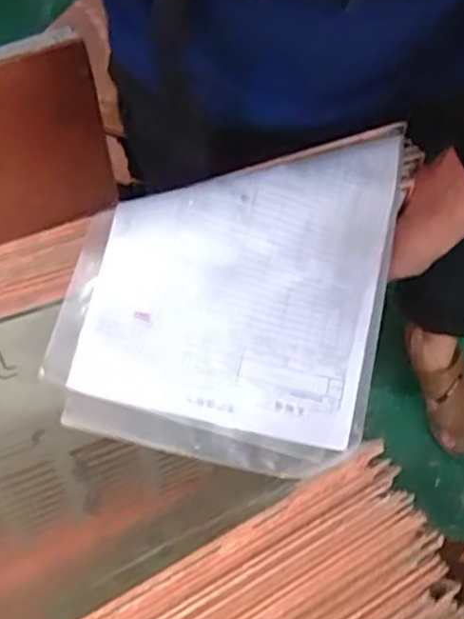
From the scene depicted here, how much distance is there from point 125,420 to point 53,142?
550 millimetres

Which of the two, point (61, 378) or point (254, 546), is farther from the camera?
point (61, 378)

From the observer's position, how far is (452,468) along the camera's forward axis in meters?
1.186

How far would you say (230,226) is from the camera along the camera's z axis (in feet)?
1.606

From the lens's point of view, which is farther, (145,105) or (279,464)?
(145,105)

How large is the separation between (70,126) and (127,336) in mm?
533

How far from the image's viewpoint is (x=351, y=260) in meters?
0.515

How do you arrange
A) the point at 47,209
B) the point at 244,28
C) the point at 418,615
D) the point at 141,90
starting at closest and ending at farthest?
the point at 418,615 < the point at 244,28 < the point at 141,90 < the point at 47,209

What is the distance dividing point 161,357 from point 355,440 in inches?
6.03

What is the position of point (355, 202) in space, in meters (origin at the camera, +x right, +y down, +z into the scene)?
(0.097, -0.084, 0.524)

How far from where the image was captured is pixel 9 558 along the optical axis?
77.6 centimetres

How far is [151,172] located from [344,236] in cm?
24.4

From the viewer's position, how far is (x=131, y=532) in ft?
2.731

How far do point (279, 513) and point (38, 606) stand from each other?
487mm

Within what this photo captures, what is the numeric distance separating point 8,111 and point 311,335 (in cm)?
56.4

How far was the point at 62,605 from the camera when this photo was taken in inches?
30.42

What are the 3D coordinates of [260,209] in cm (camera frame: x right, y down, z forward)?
(2.1, -7.5, 49.6)

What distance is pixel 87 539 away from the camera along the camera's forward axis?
0.814 m

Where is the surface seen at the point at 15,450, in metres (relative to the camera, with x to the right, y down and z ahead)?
(-0.196, 0.128, 0.587)

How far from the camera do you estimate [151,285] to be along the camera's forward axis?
47.0cm

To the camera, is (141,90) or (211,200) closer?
(211,200)

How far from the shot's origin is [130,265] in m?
0.463

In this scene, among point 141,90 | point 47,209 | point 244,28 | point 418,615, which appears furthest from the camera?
point 47,209
